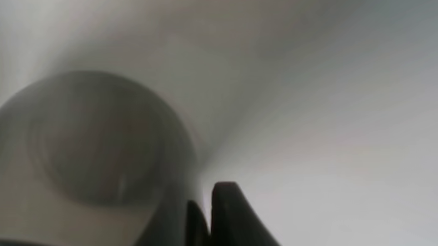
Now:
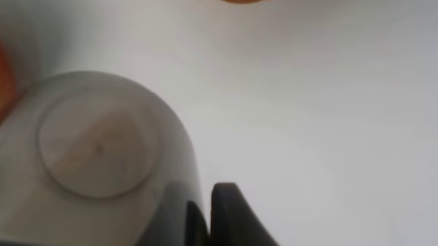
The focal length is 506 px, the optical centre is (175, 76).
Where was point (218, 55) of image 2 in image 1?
[213, 56]
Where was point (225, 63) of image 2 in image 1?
[226, 67]
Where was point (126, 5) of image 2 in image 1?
out of view
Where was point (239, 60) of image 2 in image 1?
[247, 59]
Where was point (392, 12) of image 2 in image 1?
out of view
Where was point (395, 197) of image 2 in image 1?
out of view
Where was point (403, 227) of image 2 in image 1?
out of view
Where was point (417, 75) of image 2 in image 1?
out of view
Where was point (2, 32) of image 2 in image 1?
out of view
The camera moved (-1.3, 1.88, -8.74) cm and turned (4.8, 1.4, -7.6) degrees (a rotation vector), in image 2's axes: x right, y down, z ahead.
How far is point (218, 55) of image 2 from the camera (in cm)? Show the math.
In image 1: (213, 56)
Lens distortion: small
Corrected for the turn = (213, 56) rotated by (-4.8, -1.4, 7.6) degrees = (200, 103)
Parallax in y = 103 - 55 = 48 px
Pixels from centre = 103 - 76 = 27 px
Depth = (focal length * move down - pixels from centre * move ahead) / parallax = (506 * 1.88 - 27 * (-8.74)) / 48 = (951.28 - (-235.98)) / 48 = 1187.26 / 48 = 24.7 cm
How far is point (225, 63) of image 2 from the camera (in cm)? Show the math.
In image 1: (226, 67)
Lens distortion: small
Corrected for the turn = (226, 67) rotated by (-4.8, -1.4, 7.6) degrees = (212, 115)
Parallax in y = 115 - 63 = 52 px
Pixels from centre = 115 - 76 = 39 px
Depth = (focal length * move down - pixels from centre * move ahead) / parallax = (506 * 1.88 - 39 * (-8.74)) / 52 = (951.28 - (-340.86)) / 52 = 1292.14 / 52 = 24.8 cm
